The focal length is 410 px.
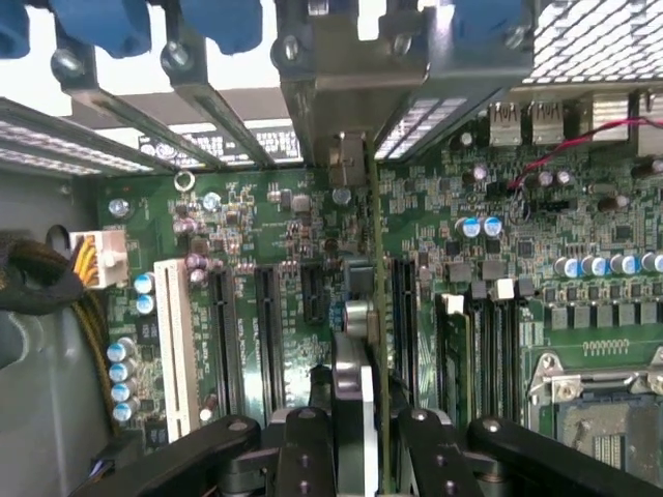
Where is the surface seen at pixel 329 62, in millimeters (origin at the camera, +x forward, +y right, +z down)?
(75, 0, -35)

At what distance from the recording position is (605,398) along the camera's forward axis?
0.19 metres

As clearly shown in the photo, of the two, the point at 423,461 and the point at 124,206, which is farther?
the point at 124,206

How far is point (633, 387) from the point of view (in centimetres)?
18.9

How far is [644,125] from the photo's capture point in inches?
6.07

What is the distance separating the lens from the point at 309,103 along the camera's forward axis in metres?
0.09

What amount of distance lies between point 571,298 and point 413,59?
15.8cm

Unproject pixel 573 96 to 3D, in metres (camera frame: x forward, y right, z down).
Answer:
(0.156, 0.094, -0.061)

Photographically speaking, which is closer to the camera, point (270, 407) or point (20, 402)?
point (20, 402)

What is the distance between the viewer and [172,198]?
0.598ft

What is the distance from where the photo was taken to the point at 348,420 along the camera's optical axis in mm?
113

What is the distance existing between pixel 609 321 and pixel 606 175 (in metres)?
0.07

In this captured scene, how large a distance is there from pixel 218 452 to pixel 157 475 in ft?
0.04

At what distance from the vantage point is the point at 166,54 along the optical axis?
7.3 cm

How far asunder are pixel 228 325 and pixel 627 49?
175 mm

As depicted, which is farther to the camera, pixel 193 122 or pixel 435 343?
pixel 435 343

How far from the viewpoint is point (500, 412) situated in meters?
0.19
